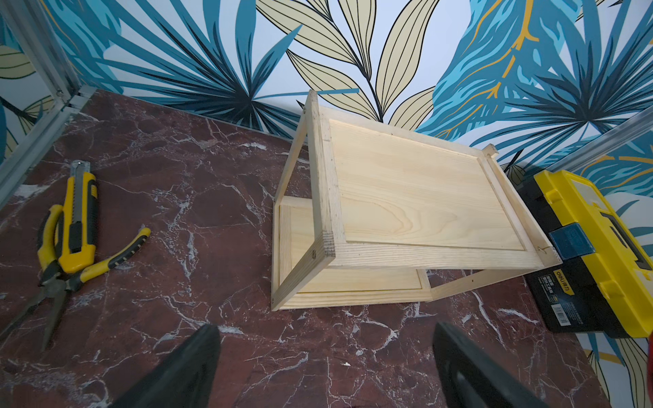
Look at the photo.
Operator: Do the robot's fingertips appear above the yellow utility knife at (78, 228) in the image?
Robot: No.
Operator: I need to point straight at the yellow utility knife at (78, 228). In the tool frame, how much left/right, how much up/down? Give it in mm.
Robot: Aligning the claw with the yellow utility knife at (78, 228) in the gripper's own frame takes 317 mm left and 71 mm down.
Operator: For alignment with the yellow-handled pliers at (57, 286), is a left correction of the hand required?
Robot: Yes.
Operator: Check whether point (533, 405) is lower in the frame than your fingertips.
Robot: Yes.
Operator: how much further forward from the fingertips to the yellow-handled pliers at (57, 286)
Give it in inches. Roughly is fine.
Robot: 5 in.
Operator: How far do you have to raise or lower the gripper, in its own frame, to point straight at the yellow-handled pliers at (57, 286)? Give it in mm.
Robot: For the arm to point straight at the yellow-handled pliers at (57, 286), its up/down shift in the end effector's frame is 113 mm down.
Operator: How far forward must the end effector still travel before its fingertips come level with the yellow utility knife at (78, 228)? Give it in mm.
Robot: Close to 185 mm.
